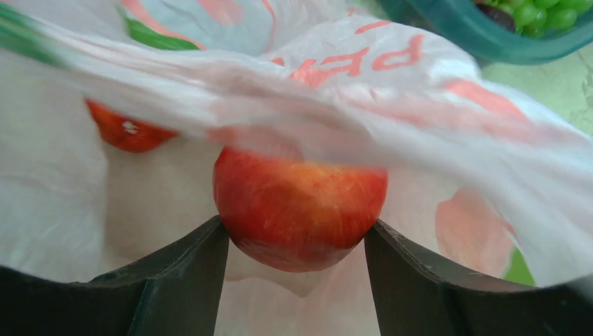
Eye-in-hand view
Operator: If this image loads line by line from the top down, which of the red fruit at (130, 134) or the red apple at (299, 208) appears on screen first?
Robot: the red fruit
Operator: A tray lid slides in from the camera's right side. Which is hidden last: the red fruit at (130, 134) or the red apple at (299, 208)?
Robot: the red fruit
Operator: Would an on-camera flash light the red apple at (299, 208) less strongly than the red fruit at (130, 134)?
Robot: no
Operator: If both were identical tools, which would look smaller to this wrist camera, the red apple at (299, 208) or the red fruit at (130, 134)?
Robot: the red fruit
